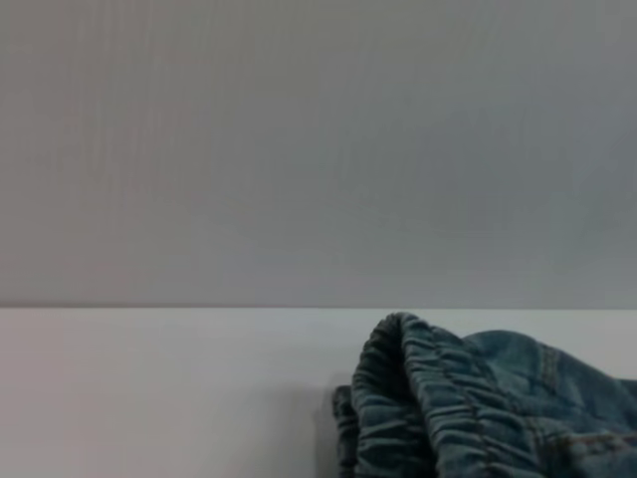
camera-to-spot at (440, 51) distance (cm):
29.1
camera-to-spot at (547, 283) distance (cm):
42.0
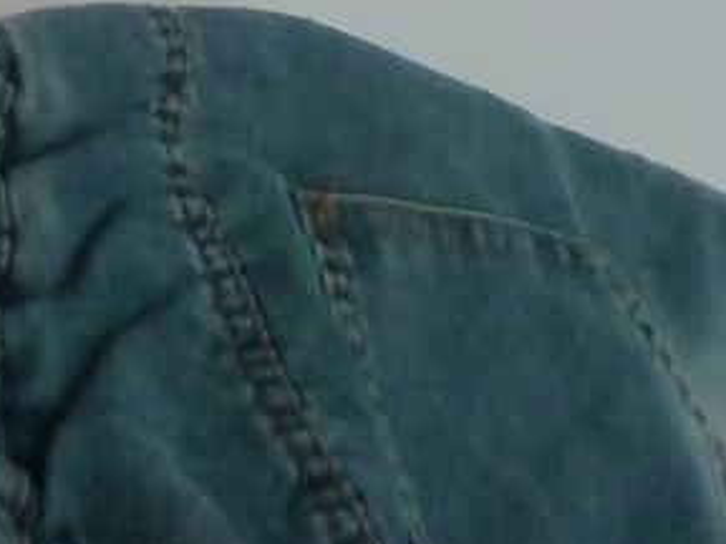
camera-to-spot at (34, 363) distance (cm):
25.3
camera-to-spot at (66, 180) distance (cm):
27.3
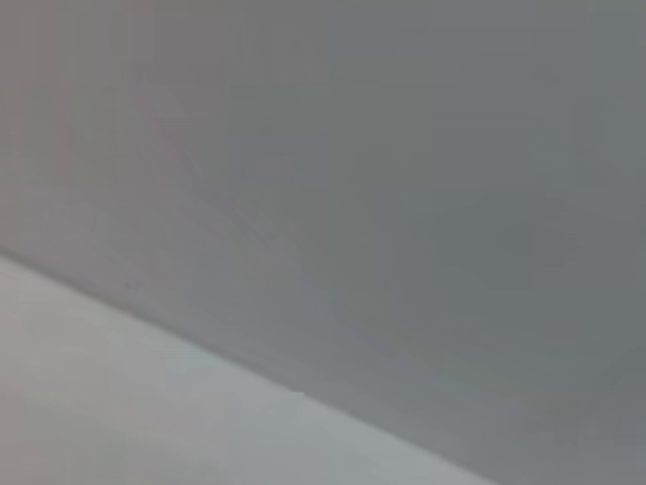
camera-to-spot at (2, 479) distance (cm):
29.1
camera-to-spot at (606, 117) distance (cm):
33.1
